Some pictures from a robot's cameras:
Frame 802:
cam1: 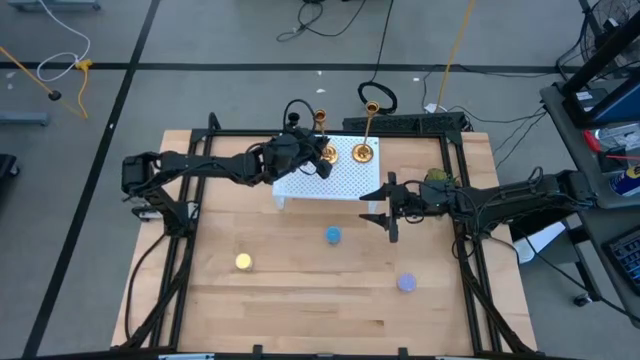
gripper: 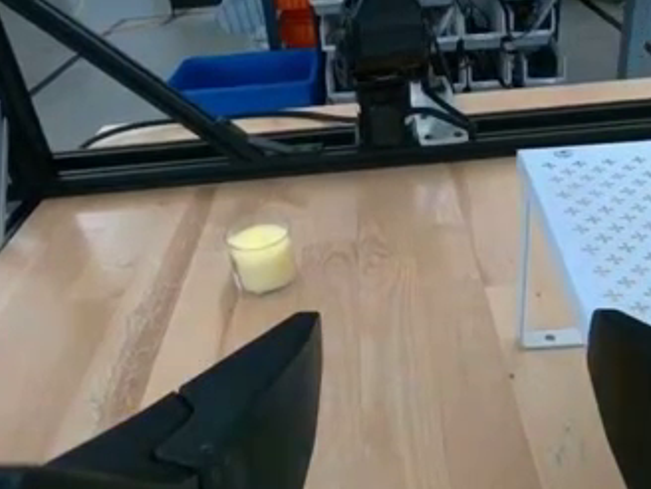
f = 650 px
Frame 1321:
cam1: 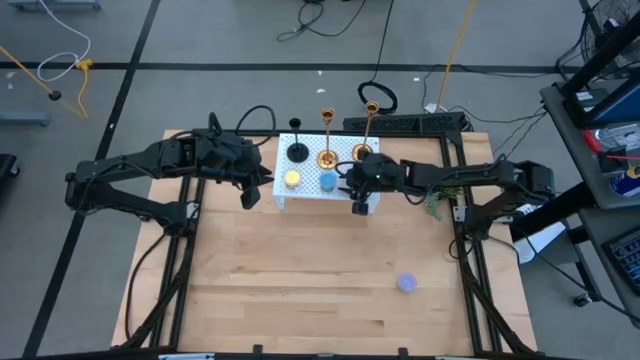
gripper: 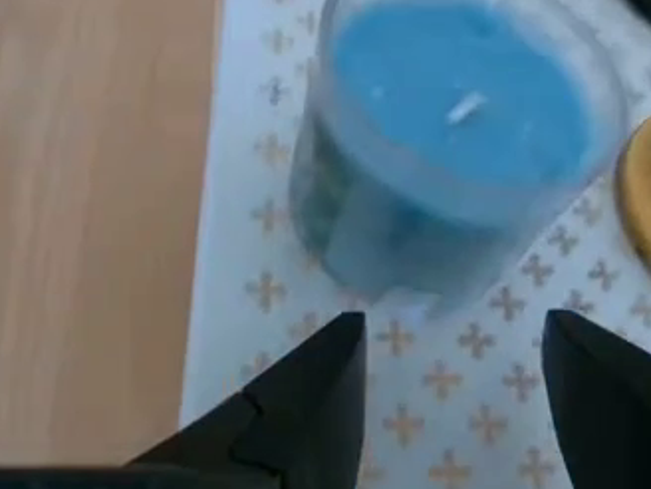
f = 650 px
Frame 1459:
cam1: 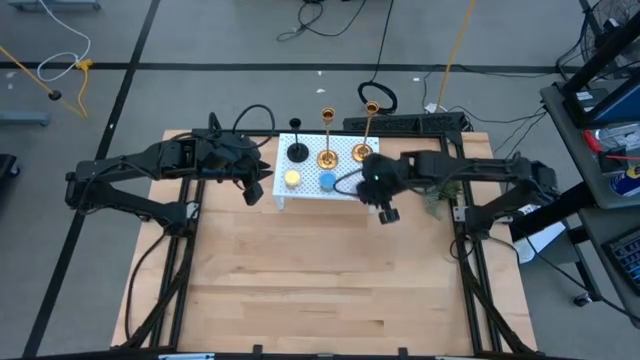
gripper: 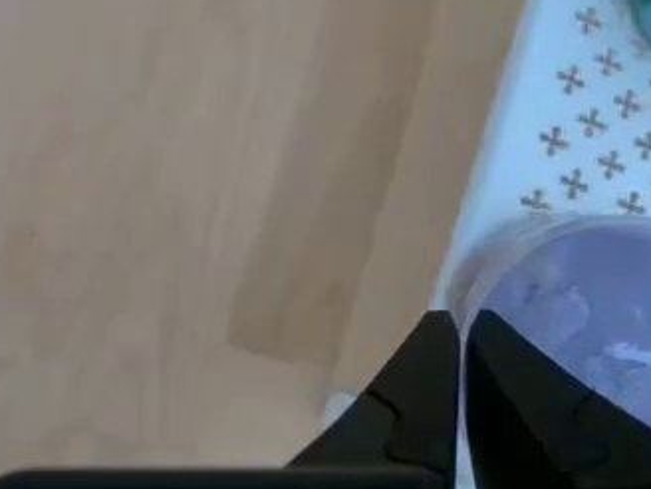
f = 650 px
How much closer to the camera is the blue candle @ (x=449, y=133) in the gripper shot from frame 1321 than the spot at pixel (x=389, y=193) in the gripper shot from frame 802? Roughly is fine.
52cm
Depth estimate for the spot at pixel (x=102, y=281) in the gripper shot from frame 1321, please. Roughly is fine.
26cm
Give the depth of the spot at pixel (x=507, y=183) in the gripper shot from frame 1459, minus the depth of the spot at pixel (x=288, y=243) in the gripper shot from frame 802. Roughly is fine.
-36cm
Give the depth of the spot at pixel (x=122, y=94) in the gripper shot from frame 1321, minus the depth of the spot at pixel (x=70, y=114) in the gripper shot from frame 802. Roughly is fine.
-277cm
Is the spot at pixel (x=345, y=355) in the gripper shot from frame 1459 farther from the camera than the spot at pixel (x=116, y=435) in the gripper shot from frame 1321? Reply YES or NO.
YES
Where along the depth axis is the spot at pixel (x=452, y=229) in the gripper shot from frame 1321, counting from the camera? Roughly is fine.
9cm
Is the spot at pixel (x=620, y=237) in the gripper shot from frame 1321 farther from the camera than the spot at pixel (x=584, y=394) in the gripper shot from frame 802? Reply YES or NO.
NO
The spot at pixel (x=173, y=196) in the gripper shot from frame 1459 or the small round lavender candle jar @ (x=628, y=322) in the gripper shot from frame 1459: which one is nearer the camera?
the small round lavender candle jar @ (x=628, y=322) in the gripper shot from frame 1459
